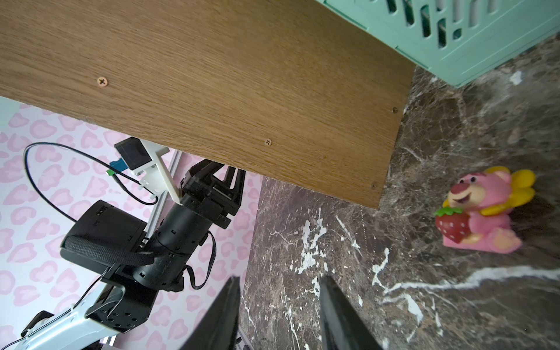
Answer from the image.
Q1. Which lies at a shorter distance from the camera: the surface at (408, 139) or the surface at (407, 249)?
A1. the surface at (407, 249)

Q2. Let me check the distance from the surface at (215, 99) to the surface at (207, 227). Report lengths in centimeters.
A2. 15.3 cm

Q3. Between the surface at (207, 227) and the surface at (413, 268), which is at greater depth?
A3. the surface at (207, 227)

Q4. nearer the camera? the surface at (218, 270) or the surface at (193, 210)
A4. the surface at (193, 210)

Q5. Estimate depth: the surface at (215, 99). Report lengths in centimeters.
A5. 19.6 cm

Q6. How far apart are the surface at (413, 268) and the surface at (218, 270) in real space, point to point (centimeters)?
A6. 76.9 cm

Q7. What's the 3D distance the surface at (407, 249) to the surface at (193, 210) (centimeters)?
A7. 25.0 cm

